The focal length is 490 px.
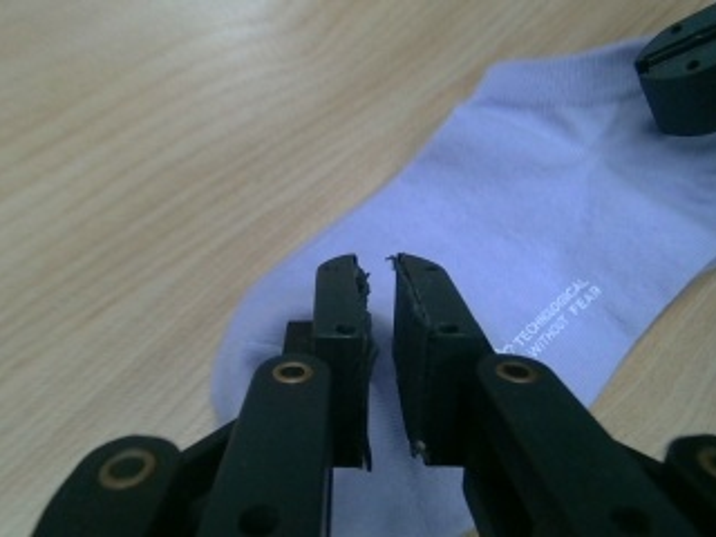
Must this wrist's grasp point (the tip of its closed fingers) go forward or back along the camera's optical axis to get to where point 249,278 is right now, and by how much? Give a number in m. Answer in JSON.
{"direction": "forward", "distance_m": 0.027}

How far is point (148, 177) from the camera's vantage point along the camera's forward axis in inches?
6.05

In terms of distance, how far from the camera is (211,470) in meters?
0.065

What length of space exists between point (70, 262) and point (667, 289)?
6.90 inches

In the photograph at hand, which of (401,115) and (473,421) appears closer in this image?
(473,421)

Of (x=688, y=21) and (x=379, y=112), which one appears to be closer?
(x=688, y=21)

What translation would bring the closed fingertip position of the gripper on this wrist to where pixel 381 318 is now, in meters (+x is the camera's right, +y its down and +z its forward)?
(0.003, 0.005, 0.008)

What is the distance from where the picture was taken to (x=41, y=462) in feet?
0.372

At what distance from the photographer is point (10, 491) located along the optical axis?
110mm

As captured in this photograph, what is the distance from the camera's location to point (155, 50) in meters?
0.181

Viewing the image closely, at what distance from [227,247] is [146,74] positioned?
0.267 feet

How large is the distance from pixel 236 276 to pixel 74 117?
0.087m

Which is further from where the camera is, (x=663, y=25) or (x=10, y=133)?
(x=663, y=25)

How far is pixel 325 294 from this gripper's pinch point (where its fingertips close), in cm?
2.5

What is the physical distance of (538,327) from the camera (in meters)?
0.138

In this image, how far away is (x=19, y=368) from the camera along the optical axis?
12.3 centimetres

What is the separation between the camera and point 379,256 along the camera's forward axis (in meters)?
0.136

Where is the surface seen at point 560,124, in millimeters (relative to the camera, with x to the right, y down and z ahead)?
(69, -49, 170)

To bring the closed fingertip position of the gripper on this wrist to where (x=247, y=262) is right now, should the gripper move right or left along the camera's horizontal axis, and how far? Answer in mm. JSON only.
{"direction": "left", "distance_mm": 35}

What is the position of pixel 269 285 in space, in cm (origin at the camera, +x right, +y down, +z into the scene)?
(-2.6, 0.5, 13.8)

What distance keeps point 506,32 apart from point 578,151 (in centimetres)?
6.7

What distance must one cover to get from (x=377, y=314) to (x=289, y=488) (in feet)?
0.242

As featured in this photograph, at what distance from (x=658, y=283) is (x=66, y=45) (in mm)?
221

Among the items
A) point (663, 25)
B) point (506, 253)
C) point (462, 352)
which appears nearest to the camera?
point (462, 352)

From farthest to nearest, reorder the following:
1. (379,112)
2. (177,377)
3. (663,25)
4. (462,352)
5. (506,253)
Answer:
1. (663,25)
2. (379,112)
3. (506,253)
4. (177,377)
5. (462,352)

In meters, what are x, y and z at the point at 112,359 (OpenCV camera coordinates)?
(-0.066, 0.024, 0.126)

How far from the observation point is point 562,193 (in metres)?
0.157
